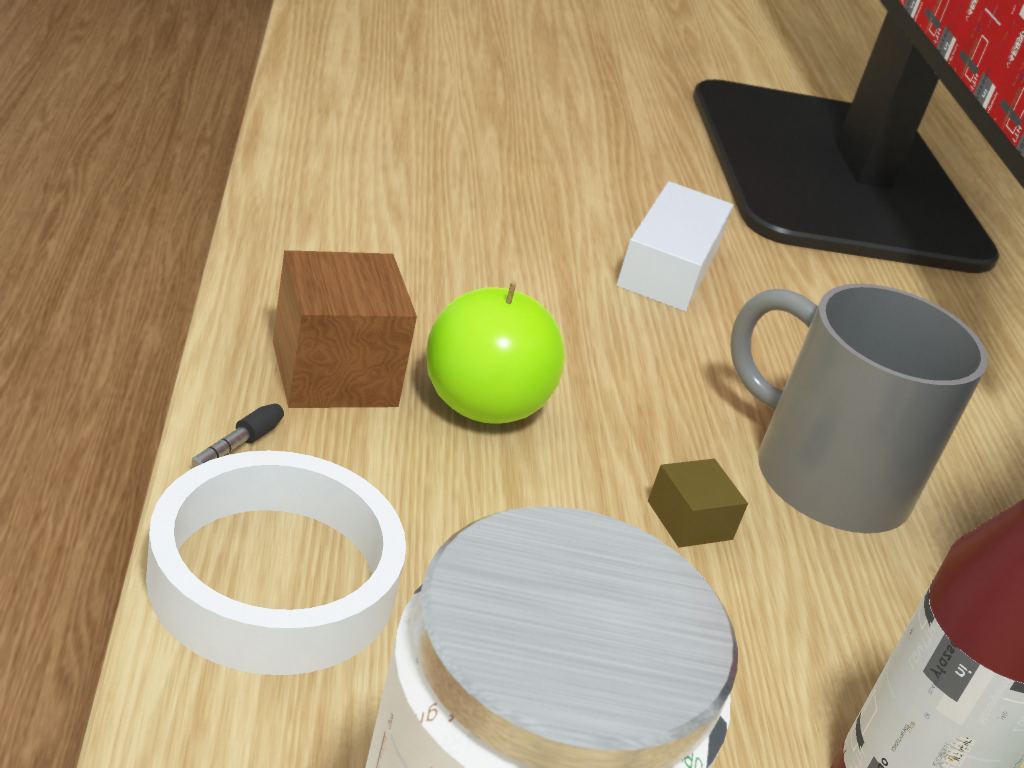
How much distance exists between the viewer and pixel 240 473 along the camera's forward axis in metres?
0.517

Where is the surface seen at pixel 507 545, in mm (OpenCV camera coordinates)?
(-1, 42, 353)

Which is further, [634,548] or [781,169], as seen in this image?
[781,169]

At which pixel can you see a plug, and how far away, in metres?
(243, 432), 0.556 metres

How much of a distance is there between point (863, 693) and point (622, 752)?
24.3 cm

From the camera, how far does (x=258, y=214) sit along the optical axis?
713mm

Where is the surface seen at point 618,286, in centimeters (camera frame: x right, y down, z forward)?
(5.8, -5.3, 73.1)

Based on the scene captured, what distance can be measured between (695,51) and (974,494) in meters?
0.511

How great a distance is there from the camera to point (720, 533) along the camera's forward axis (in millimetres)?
574

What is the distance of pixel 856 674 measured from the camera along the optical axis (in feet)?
1.740

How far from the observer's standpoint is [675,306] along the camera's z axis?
28.55 inches

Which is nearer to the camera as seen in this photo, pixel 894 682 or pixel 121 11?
pixel 894 682

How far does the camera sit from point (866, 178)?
882 mm

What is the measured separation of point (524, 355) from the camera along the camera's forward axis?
0.575 meters

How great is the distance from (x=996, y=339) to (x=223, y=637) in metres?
0.504

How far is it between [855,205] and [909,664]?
1.559 feet

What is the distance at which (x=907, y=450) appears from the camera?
0.575 meters

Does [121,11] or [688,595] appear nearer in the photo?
[688,595]
